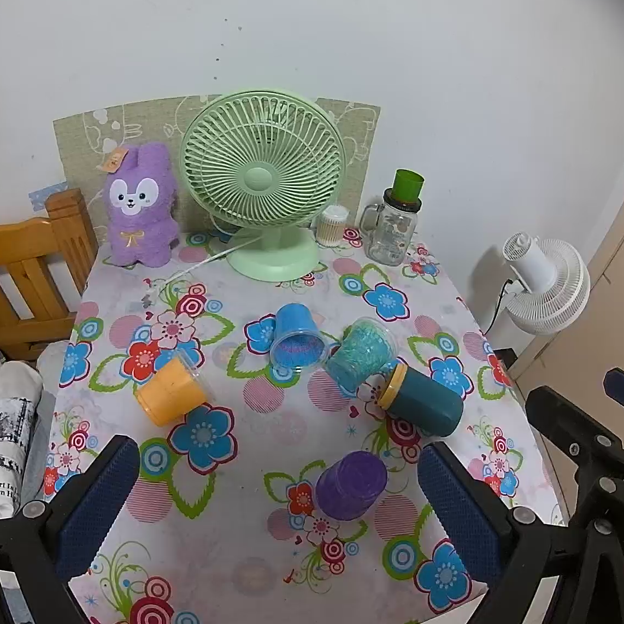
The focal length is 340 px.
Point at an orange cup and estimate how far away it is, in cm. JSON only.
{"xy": [174, 391], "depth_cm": 36.9}
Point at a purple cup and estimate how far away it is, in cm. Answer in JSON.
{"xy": [350, 485], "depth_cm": 29.3}
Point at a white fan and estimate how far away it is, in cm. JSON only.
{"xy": [551, 270], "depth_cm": 64.0}
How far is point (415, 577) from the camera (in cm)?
29.4
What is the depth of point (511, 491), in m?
0.356
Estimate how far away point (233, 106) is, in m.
0.318
